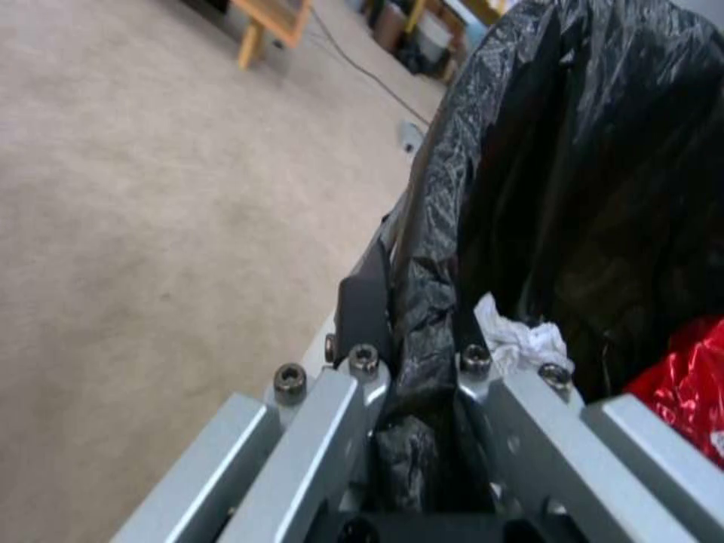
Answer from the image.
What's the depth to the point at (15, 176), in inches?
Approx. 22.5 in.
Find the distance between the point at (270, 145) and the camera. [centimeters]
Approx. 107.9 cm.
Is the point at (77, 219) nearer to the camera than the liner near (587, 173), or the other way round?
The liner near (587, 173).
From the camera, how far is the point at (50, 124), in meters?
Approx. 0.666 m.
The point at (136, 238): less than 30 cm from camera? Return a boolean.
False
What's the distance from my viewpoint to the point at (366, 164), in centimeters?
Approx. 141.3 cm.
